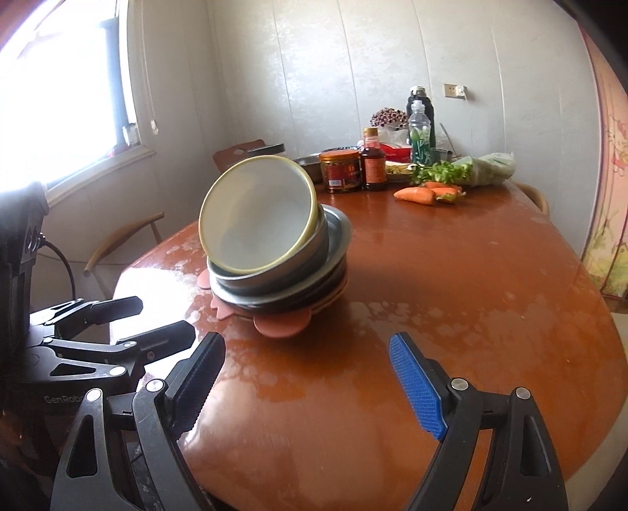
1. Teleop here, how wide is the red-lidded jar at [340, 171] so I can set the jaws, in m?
0.096 m
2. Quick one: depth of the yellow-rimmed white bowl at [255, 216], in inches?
8.7 in
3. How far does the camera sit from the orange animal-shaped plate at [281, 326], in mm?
184 mm
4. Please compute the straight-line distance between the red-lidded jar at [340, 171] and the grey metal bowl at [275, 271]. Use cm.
43.8 cm
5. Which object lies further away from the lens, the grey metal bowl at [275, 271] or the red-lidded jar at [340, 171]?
the red-lidded jar
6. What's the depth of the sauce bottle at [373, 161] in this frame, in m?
0.507 m
